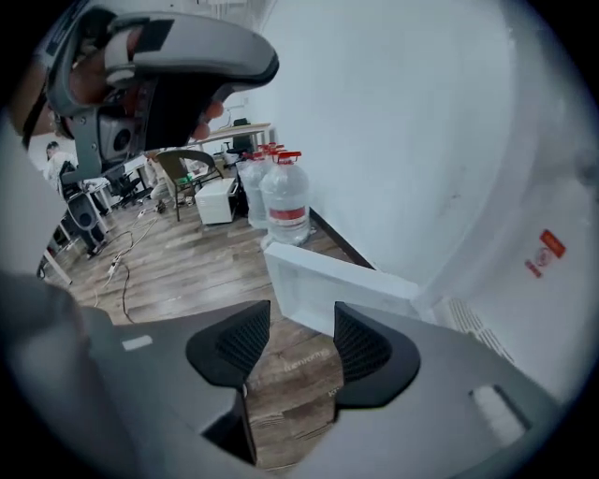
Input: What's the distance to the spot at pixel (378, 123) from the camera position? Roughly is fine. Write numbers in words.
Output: Fourteen inches.
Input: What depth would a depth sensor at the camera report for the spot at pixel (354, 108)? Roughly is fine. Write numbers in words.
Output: Sixteen inches.
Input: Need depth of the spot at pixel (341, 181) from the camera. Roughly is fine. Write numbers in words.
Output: Twenty-five inches.
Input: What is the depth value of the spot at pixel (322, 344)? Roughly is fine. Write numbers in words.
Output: Sixteen inches.
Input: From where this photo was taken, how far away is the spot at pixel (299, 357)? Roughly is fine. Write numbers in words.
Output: Fifteen inches.
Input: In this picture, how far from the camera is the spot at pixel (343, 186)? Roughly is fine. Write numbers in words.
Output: Twenty-five inches.
